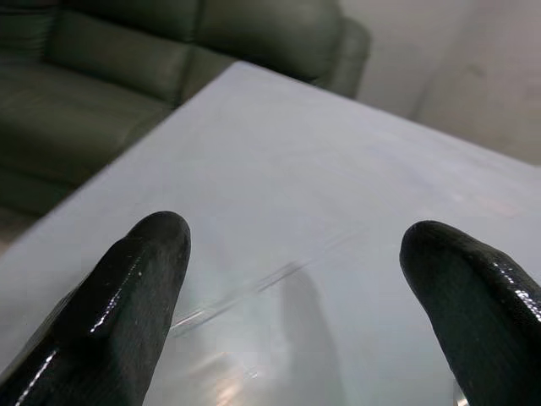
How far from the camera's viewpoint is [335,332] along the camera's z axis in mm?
163

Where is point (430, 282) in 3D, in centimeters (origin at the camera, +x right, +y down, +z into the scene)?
(3.9, 2.0, 8.7)

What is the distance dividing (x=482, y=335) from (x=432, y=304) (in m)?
0.018

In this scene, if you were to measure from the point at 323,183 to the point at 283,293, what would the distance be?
156mm

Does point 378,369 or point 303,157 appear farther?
point 303,157

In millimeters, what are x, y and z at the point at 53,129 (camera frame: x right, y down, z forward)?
(-564, -185, 862)

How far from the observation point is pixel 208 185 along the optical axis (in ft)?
0.791

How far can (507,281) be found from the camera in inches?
2.57

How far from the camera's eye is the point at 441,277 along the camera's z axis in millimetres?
82

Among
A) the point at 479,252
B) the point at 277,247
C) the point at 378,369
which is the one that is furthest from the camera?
the point at 277,247

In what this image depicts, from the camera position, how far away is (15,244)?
0.478 feet

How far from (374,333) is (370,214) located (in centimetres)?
13.2

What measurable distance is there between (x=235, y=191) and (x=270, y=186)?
3.6 centimetres

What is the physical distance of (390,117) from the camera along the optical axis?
69.4cm

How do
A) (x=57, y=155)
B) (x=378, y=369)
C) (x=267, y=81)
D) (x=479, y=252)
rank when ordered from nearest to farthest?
(x=479, y=252) < (x=378, y=369) < (x=267, y=81) < (x=57, y=155)

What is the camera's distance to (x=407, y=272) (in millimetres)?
99

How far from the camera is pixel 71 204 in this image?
0.178 metres

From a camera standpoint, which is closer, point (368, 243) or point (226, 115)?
point (368, 243)

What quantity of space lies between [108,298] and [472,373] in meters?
0.074

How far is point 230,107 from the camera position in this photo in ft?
1.370

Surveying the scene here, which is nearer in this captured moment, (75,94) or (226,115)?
(226,115)

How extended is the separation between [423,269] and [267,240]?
0.126 meters

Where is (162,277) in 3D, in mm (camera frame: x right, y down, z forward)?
(-26, 17, 78)
